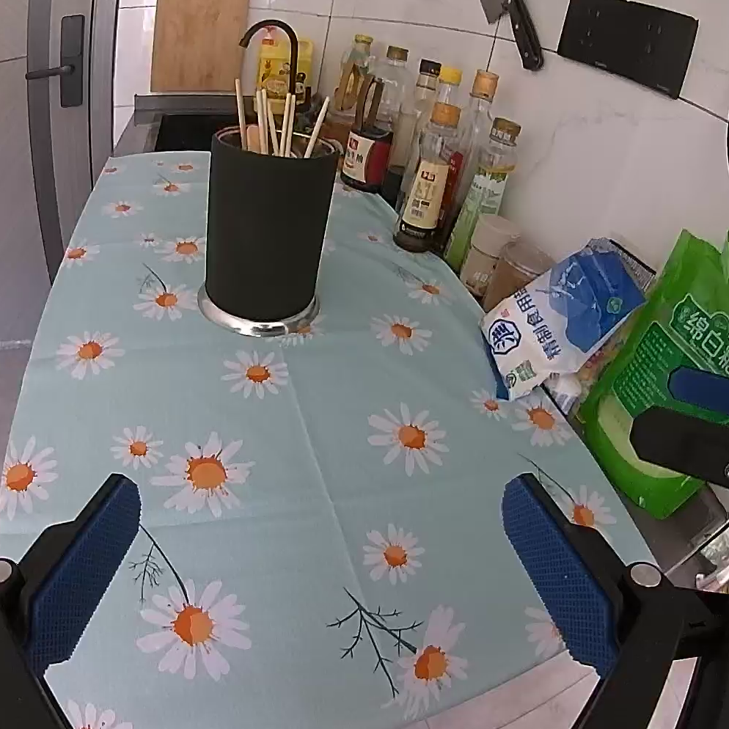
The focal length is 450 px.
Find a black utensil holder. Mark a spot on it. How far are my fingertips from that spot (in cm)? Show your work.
Where the fingertips would meet: pixel (323, 471), depth ≈ 13.1 cm
Black utensil holder: pixel (265, 235), depth ≈ 35.4 cm
Ahead = object depth − fingertip depth = 35.4 − 13.1 = 22.3 cm
Right of the fingertips ≈ -4.7 cm
Down from the fingertips ≈ -13.0 cm
Straight-line distance = √(ahead² + right² + down²) = √(22.3² + (-4.7)² + (-13.0)²) = 26.2 cm
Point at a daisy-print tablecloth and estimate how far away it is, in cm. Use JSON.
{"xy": [323, 436], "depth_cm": 33.2}
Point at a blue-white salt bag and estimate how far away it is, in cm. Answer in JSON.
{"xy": [557, 319], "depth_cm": 39.6}
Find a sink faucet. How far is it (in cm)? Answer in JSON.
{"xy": [294, 59], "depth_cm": 98.8}
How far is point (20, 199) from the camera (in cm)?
115.7
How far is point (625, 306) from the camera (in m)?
0.322
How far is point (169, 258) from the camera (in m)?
0.488
